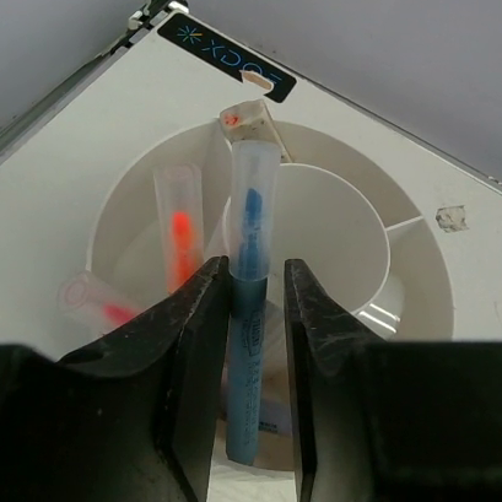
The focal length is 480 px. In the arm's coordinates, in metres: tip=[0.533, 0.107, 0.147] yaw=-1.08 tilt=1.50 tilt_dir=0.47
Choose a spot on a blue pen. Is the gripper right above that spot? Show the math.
Blue pen: pixel (242, 430)
Spot straight below the gripper: (255, 268)
Offset right in the image ≈ 0.006 m (measured parallel to the ground, though from here the point appears left of the landing spot)
Offset up in the image ≈ -0.041 m
Image right, in the arm's axes = (cos(yaw), sin(yaw)) = (cos(-1.08), sin(-1.08)) = (0.471, -0.882)
Image up, in the arm's axes = (-sin(yaw), cos(yaw)) = (0.882, 0.471)
Move = offset right · image right + offset up · image up = 0.006 · (0.471, -0.882) + (-0.041) · (0.882, 0.471) = (-0.033, -0.025) m
Target = tip + move = (0.533, 0.107) + (-0.033, -0.025) = (0.500, 0.082) m
Length of the move = √((-0.033)² + (-0.025)²) = 0.041 m
Lined up (within 0.02 m)? 0.041 ≥ 0.02, so no
